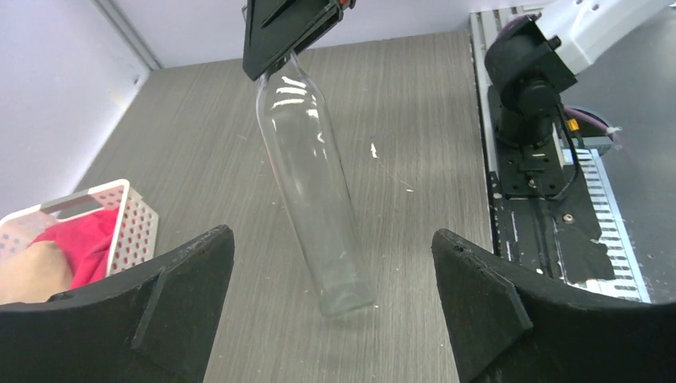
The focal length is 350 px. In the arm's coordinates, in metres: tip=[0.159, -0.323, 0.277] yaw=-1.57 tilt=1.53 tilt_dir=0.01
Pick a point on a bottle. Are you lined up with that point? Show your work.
Bottle: pixel (292, 111)
Spot straight below the gripper: (401, 360)
Error right in the image ≈ -0.043 m
Error up in the image ≈ 0.134 m
Image right, in the arm's axes = (cos(yaw), sin(yaw)) = (cos(-1.57), sin(-1.57)) = (0.001, -1.000)
Image up, in the arm's axes = (-sin(yaw), cos(yaw)) = (1.000, 0.001)
Move = error right × image right + error up × image up = -0.043 × (0.001, -1.000) + 0.134 × (1.000, 0.001) = (0.134, 0.043) m
Goal = tip + move = (0.159, -0.323) + (0.134, 0.043) = (0.293, -0.280) m
Distance to move = √(0.134² + 0.043²) = 0.141 m
Lined up (within 0.02 m)? 0.141 ≥ 0.02, so no
